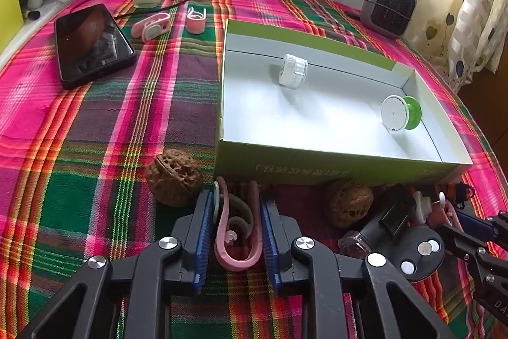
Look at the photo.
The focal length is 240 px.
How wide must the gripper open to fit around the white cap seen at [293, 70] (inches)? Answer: About 0.9 in, judging by the image.
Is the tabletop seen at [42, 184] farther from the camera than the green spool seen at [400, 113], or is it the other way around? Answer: The more distant is the green spool.
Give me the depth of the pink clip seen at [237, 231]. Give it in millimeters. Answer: The depth is 120 mm.
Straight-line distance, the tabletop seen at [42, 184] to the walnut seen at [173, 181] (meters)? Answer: About 0.094 m, straight-line.
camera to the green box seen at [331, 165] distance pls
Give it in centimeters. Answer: Looks like 12.2 cm.
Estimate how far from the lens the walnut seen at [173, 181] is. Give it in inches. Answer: Depth: 4.3 in.
